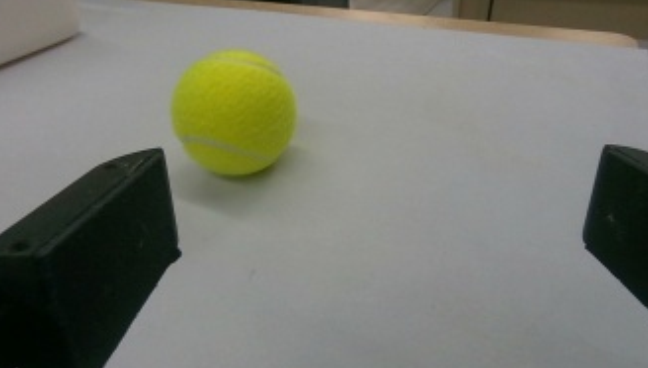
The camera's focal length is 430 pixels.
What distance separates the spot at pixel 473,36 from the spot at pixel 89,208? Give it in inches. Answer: 15.8 inches
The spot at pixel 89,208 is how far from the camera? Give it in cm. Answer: 6.9 centimeters
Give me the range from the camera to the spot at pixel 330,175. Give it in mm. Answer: 245 millimeters
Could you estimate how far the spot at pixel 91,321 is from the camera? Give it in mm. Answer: 67 millimeters
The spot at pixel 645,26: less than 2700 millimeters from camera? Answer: yes
